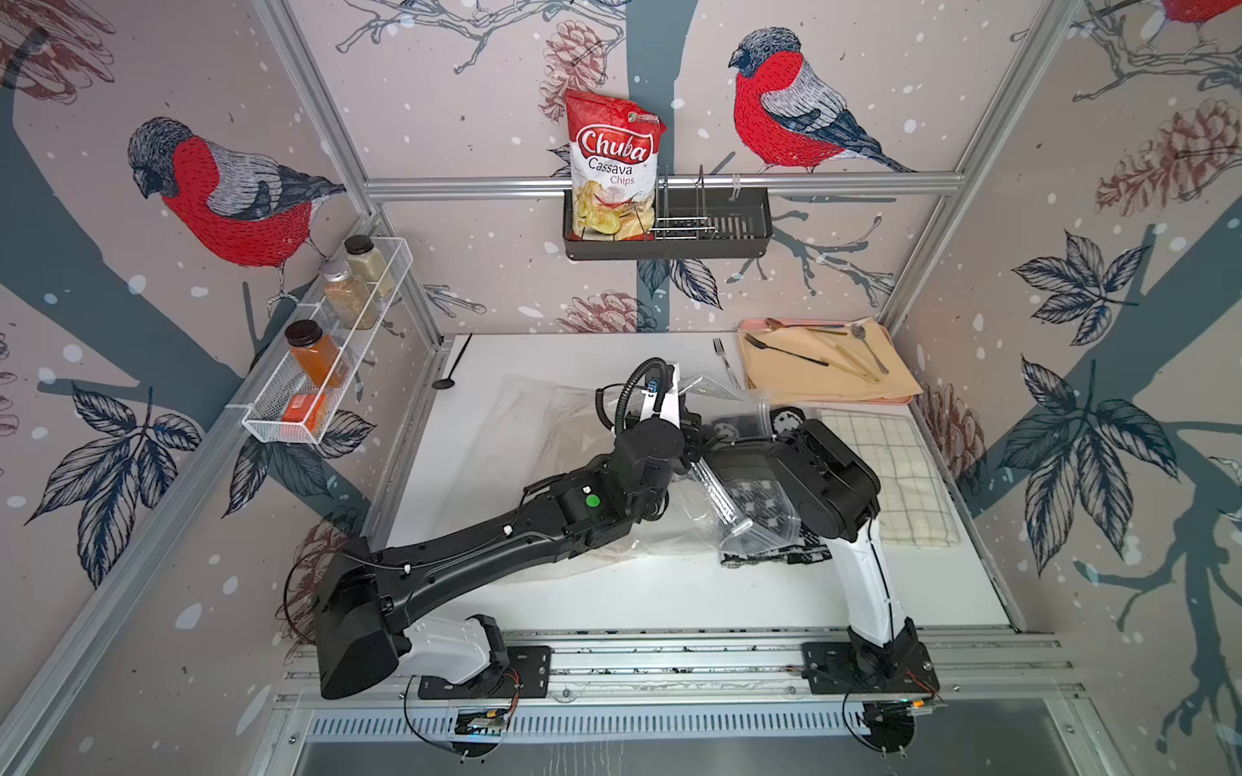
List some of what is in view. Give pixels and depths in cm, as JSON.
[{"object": "black spoon at edge", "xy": [447, 384], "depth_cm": 114.2}, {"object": "silver spoon", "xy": [858, 330], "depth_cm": 121.9}, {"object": "tan spice jar", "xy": [348, 297], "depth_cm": 76.2}, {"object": "small orange box", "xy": [300, 408], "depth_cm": 68.2}, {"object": "orange spice jar", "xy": [311, 345], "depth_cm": 66.7}, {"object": "red Chuba chips bag", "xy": [614, 145], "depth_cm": 79.7}]
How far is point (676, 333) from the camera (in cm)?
127.1
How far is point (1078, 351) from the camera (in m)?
0.72
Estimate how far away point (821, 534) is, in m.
0.58
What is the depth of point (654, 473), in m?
0.50
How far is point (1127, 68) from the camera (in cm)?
64.7
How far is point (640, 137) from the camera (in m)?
0.77
